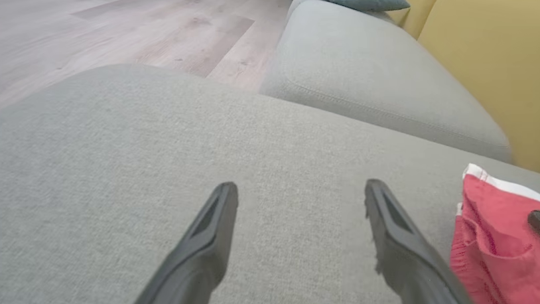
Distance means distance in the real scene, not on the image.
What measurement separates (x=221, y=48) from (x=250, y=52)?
157 mm

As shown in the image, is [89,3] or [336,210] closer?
[336,210]

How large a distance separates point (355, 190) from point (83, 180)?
9.01 inches

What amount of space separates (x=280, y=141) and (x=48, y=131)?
0.21 m

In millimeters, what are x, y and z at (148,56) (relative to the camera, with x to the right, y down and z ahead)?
(-492, -389, 1382)

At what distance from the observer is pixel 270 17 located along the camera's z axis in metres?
2.54

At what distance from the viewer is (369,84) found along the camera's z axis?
66.6 centimetres

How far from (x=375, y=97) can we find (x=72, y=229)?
22.37 inches

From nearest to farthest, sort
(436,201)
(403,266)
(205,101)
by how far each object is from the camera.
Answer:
(403,266) < (436,201) < (205,101)

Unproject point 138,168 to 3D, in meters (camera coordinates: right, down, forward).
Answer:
(-0.108, 0.014, 0.276)

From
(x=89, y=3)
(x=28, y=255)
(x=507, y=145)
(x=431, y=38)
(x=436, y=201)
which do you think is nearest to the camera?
(x=28, y=255)

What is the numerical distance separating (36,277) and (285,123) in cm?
28.1

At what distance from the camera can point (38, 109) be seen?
33.6 cm

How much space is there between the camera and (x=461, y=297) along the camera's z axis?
6.2cm

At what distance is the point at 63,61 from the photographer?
1.19 metres

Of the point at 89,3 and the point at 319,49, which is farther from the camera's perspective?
the point at 89,3

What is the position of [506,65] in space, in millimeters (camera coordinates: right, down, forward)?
(636, -235, 817)

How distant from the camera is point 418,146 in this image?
43.1 centimetres

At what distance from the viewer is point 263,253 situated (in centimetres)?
22.8

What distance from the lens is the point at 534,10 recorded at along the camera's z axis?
0.78m

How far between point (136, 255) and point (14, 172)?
0.12m

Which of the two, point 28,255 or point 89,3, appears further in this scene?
point 89,3

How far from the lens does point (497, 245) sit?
7.26 inches
